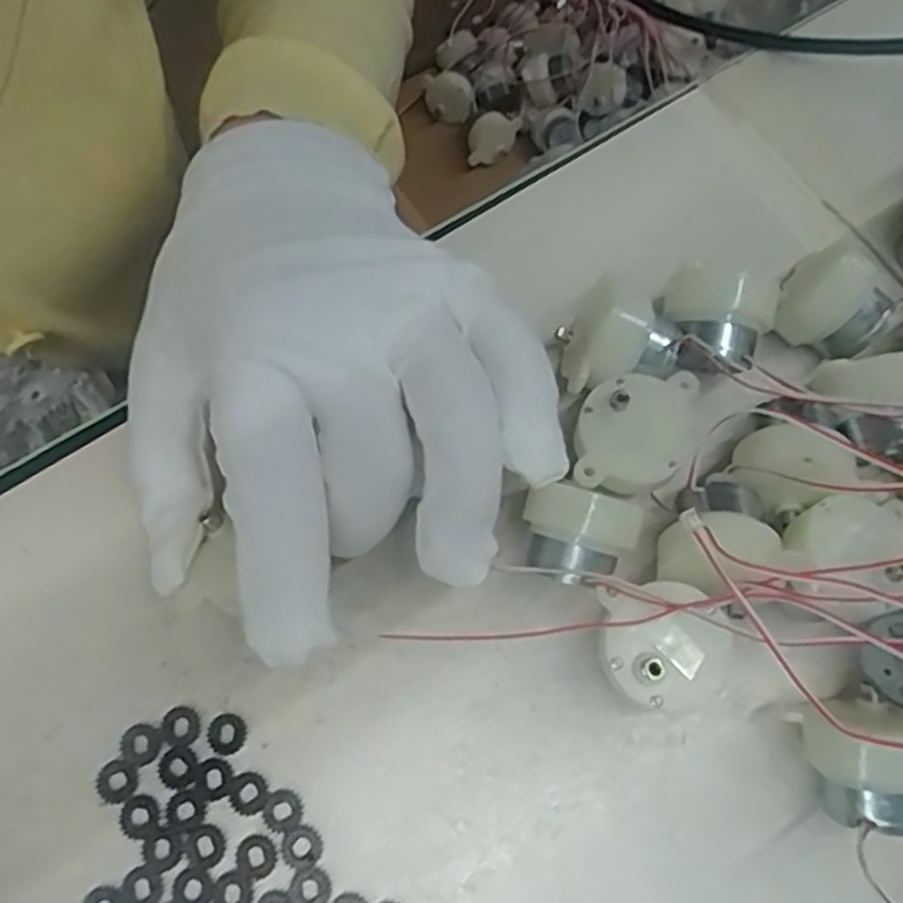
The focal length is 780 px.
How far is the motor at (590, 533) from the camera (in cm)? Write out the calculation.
Edge pixels: (522, 518), (643, 518)
Real size ≈ 3.3 cm
Size in pixels = 643 − 522 = 121 px
Distance = focal length × real size / size in pixels = 780 × 3.3 / 121 = 21.3 cm
